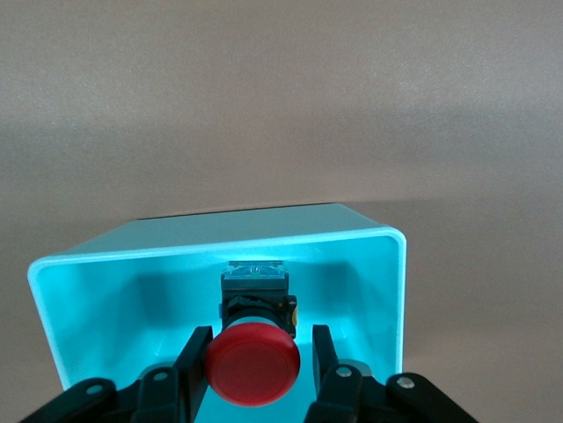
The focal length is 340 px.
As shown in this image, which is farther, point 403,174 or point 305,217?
point 403,174

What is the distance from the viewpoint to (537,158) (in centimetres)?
19.9

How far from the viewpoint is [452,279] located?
0.714ft

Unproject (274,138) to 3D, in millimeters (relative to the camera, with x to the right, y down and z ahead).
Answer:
(-5, -42, 187)

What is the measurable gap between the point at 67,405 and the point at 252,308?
0.077m

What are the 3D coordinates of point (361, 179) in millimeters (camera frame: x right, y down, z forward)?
(45, -21, 196)

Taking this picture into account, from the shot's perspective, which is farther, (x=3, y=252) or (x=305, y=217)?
(x=3, y=252)

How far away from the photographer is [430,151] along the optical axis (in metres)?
0.194

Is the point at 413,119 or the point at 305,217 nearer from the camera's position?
the point at 305,217

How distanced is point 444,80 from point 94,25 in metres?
0.183

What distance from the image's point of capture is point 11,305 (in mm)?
204

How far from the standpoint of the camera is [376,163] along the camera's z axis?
194mm

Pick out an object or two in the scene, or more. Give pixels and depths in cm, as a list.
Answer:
- cyan bin (386, 283): 14.9 cm
- red button (252, 363): 13.1 cm

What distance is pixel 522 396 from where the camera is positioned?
24.7 cm

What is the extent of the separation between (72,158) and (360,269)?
167 millimetres

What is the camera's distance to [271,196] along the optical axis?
196mm

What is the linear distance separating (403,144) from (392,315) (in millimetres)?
97

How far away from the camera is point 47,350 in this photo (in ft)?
0.704
